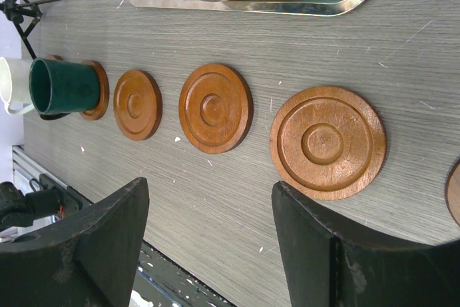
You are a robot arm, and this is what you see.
From the image, the width of the green cup at (x=62, y=80) is estimated at 118mm.
Of the silver tray at (x=298, y=0) and the green cup at (x=62, y=80), the one in front from the camera's view is the silver tray.
